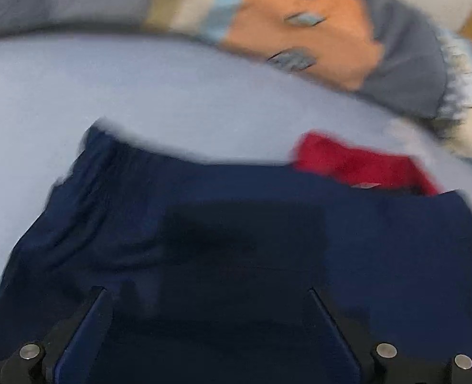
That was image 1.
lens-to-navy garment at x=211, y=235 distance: 16 centimetres
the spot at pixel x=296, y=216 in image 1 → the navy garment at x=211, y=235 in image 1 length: 5 centimetres
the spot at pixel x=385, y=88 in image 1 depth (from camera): 32 centimetres
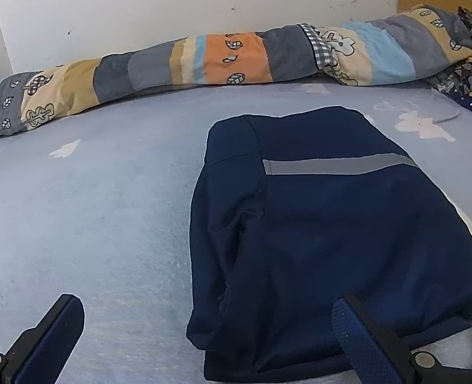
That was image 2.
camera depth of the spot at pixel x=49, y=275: 27 centimetres
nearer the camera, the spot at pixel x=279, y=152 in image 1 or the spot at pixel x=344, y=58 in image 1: the spot at pixel x=279, y=152 in image 1
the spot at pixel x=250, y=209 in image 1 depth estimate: 17 centimetres
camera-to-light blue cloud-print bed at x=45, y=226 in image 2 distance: 35 centimetres
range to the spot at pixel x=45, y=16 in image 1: 23 centimetres
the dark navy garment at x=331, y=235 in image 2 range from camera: 24 centimetres
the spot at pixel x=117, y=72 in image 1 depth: 25 centimetres
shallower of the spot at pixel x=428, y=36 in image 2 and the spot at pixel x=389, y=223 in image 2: the spot at pixel x=389, y=223 in image 2
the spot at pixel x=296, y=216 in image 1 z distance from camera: 18 centimetres
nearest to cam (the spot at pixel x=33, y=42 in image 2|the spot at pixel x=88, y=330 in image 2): the spot at pixel x=88, y=330 in image 2
